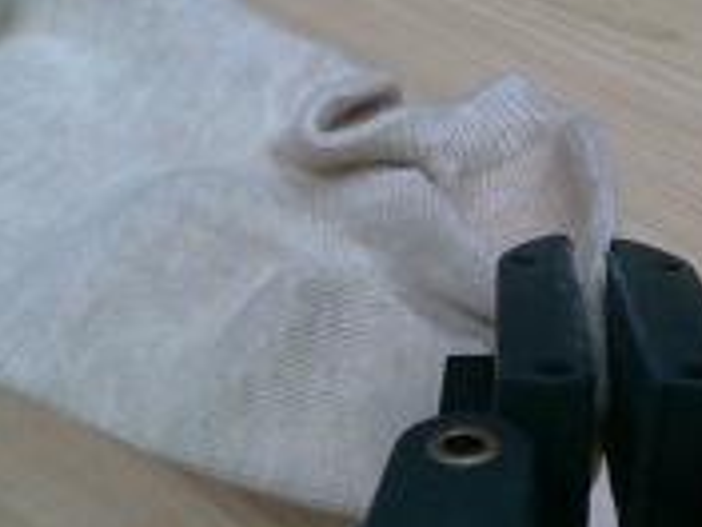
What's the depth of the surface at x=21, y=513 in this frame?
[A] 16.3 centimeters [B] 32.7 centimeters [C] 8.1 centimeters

[A] 16.3 centimeters

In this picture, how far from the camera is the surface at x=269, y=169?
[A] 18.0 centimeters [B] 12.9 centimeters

[B] 12.9 centimeters

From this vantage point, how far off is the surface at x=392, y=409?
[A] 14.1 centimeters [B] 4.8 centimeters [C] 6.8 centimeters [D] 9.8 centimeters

[D] 9.8 centimeters

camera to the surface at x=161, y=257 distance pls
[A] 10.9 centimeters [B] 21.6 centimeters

[A] 10.9 centimeters

